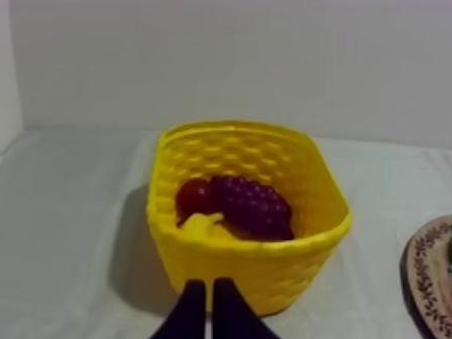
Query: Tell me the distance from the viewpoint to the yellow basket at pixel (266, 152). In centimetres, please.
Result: 50.5 centimetres
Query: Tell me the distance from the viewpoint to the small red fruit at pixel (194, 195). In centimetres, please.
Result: 48.3 centimetres
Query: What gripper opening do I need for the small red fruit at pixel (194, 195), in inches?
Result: 1.8 inches
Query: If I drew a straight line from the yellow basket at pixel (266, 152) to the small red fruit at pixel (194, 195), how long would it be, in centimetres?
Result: 11.0 centimetres
